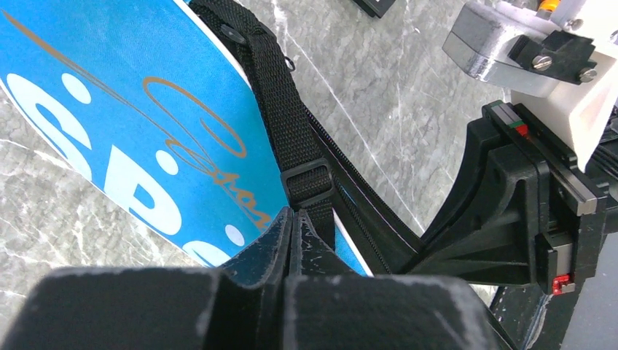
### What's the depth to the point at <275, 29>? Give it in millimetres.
369

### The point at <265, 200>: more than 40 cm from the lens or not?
No.

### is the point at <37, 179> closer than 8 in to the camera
No.

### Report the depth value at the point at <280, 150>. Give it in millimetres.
138

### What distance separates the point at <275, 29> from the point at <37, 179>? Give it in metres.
0.290

